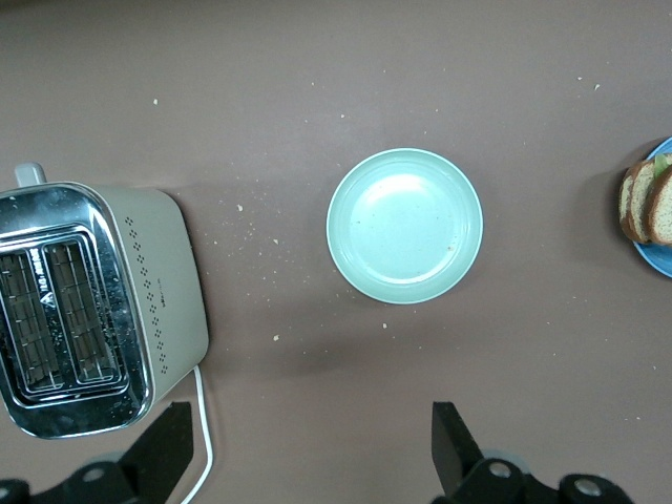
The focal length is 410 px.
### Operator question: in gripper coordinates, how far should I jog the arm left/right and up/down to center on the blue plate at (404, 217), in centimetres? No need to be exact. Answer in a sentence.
Shift 10 cm to the right and 8 cm up.

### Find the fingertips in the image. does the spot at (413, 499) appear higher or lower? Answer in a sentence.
The spot at (413, 499) is lower in the image.

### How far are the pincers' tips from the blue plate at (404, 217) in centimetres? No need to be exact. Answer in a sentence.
I estimate 40 cm.

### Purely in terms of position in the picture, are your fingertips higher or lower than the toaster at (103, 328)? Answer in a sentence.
In the picture, the fingertips appear lower than the toaster at (103, 328).

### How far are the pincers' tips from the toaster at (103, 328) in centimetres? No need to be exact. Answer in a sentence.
I estimate 31 cm.

